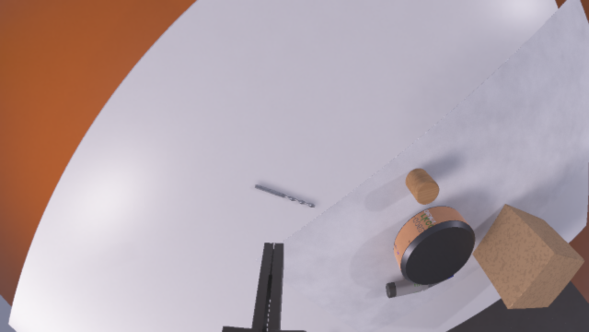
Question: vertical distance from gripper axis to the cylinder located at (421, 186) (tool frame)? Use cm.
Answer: 1.0 cm up.

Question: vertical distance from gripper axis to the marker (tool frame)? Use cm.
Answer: 13.0 cm down.

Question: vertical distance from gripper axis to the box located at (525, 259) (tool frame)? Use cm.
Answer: 5.5 cm down.

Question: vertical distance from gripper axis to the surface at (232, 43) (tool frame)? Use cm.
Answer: 11.9 cm up.

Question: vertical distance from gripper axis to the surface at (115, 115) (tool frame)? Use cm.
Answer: 6.6 cm up.

